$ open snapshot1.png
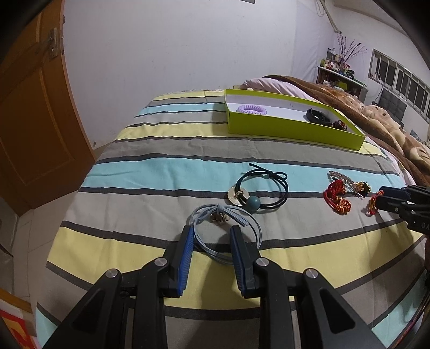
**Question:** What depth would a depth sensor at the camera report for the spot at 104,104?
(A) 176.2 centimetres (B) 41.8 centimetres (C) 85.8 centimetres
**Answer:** (C)

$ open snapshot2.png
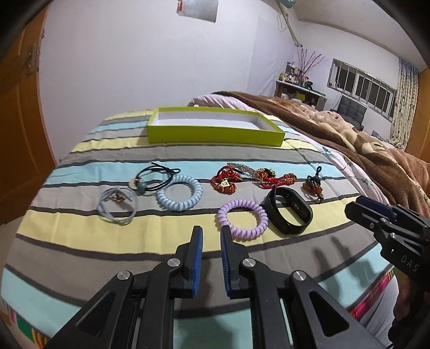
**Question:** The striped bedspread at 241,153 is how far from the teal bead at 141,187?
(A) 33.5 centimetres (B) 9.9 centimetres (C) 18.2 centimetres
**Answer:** (C)

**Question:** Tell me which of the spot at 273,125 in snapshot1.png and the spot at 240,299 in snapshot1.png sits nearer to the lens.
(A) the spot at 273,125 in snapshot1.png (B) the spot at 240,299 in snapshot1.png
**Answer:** (B)

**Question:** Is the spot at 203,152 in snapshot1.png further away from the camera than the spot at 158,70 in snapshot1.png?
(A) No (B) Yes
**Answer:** (A)

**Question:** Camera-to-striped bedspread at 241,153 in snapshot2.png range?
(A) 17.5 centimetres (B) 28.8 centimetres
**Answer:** (B)

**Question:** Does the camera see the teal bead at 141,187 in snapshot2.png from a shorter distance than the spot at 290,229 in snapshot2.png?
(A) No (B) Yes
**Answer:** (A)

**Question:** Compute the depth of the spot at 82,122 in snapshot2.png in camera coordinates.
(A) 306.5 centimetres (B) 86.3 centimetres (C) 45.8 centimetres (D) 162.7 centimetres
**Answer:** (B)

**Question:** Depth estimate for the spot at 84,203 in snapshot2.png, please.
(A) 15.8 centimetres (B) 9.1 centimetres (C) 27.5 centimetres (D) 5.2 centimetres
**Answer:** (A)

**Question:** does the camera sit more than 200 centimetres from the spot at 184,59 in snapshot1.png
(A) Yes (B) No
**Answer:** (B)

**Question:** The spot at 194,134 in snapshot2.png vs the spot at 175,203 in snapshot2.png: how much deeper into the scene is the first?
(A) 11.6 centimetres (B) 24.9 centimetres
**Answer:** (A)

